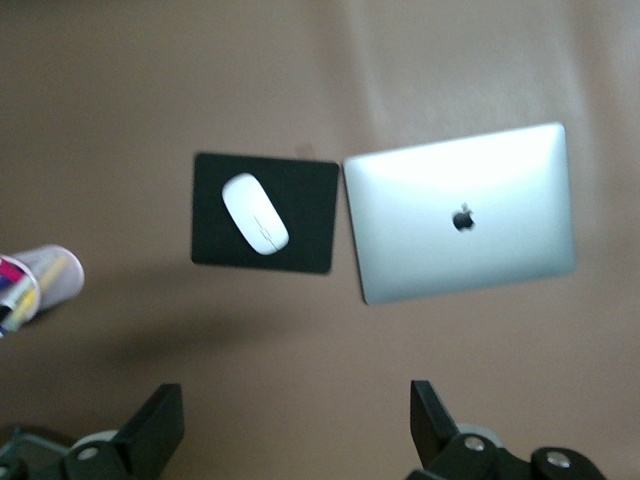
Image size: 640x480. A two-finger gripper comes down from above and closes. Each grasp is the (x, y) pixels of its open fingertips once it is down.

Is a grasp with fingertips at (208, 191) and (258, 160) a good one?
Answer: No

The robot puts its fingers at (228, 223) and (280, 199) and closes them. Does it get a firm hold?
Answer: Yes

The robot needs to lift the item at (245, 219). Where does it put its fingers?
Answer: [[234, 228], [279, 201]]

